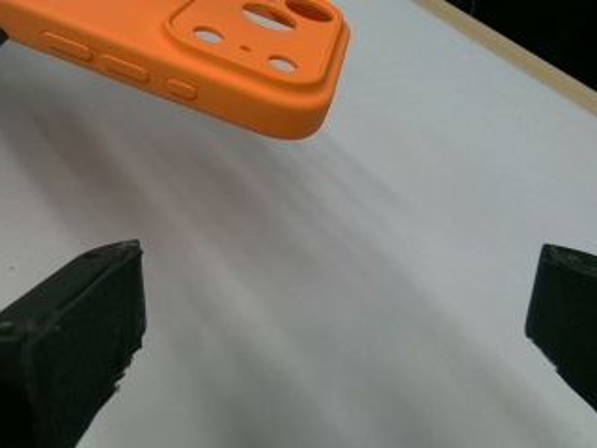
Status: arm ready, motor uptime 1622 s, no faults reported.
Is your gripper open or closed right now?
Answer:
It's open.
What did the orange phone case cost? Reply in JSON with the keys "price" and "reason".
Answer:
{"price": null, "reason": "The price can't be told from the photo."}
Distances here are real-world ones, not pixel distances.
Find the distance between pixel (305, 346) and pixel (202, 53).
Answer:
4.3 inches
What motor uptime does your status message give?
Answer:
1622 s
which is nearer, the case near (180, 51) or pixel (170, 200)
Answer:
the case near (180, 51)
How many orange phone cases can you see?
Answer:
I can see one orange phone case.
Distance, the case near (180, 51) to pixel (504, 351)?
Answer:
6.5 inches
